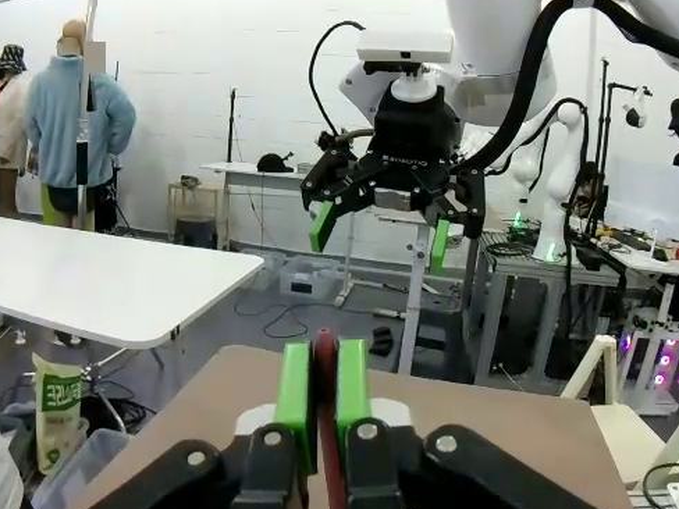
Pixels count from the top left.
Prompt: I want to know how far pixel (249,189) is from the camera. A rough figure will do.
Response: 412 cm

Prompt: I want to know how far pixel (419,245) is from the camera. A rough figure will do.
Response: 226 cm

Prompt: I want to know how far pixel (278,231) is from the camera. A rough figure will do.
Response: 415 cm

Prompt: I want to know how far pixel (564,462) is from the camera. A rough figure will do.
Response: 57 cm

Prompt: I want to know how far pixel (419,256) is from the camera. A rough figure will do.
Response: 226 cm

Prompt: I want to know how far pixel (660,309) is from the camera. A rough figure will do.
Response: 210 cm

